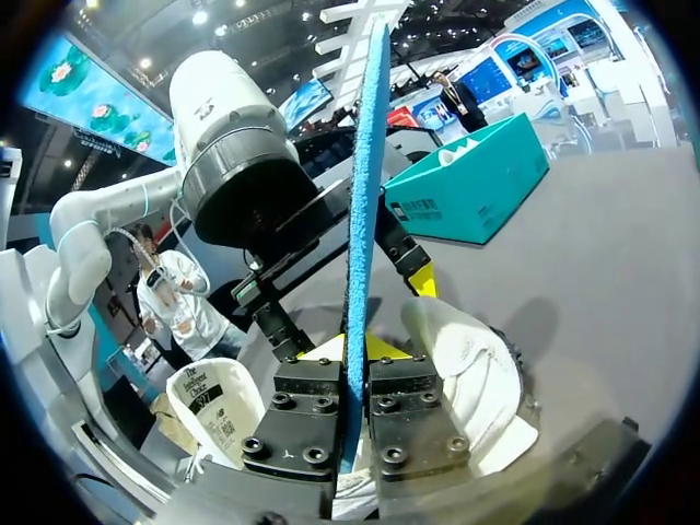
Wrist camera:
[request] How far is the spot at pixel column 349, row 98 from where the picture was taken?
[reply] About 217.3 in
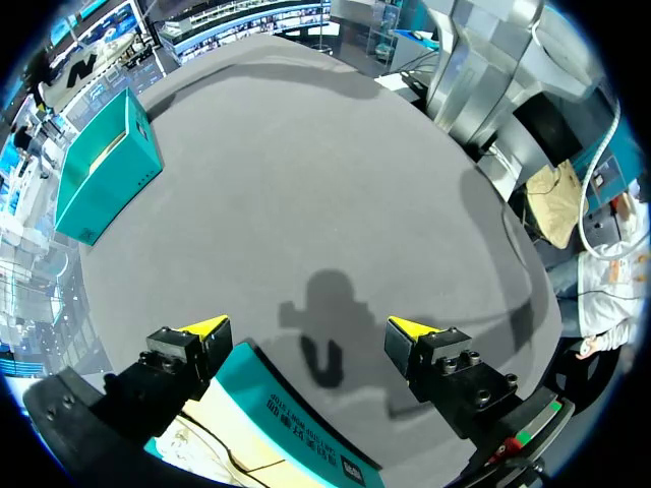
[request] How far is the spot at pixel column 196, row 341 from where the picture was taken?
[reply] About 2.6 in
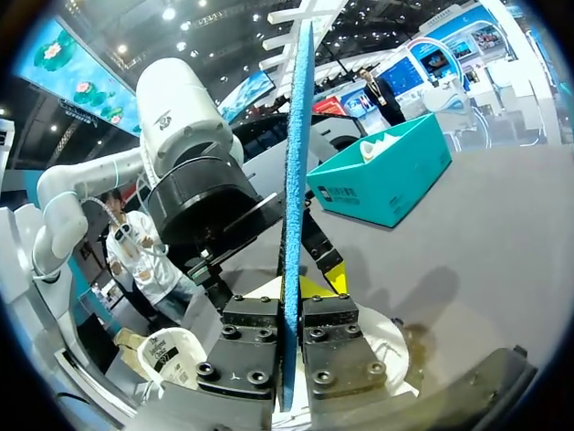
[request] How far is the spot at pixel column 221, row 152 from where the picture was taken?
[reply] About 6.0 in
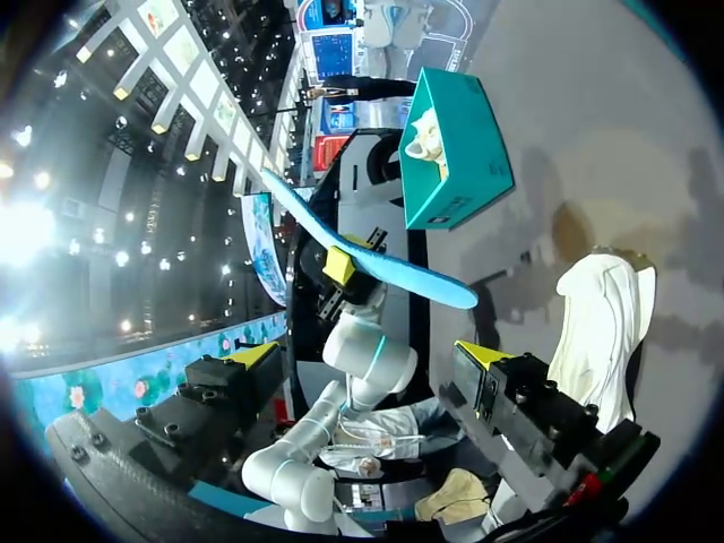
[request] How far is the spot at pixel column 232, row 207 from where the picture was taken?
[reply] About 226.1 in
